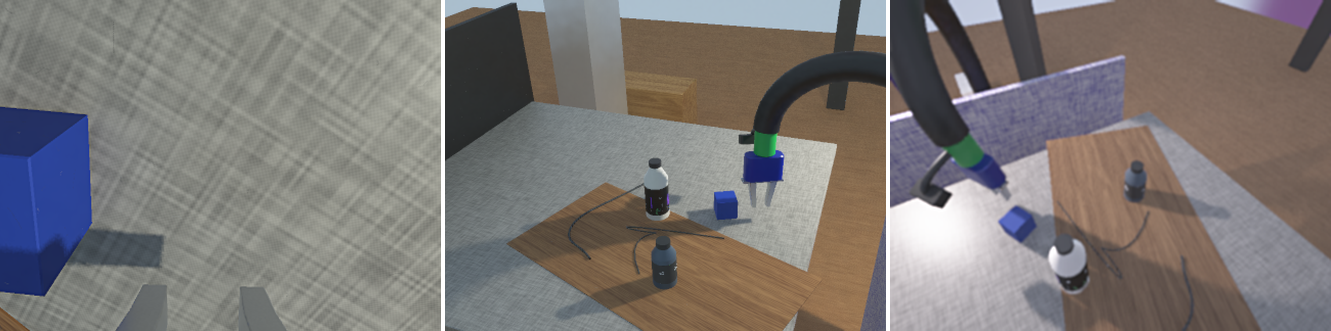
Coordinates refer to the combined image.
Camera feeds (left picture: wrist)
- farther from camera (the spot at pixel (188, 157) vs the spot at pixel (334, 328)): the spot at pixel (334, 328)
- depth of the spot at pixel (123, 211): 0.174 m
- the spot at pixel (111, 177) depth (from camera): 0.168 m
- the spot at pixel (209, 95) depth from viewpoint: 0.154 m
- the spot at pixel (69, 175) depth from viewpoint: 0.142 m
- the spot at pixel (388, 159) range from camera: 0.162 m
